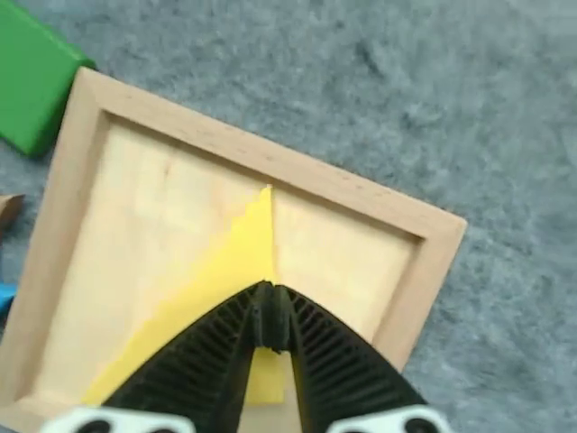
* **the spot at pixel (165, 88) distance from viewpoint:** 12 cm
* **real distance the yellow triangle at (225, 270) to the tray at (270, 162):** 4 cm
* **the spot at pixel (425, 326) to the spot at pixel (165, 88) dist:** 11 cm
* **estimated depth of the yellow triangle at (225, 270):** 13 cm
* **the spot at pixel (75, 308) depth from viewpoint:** 13 cm
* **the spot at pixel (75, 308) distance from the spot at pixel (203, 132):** 7 cm
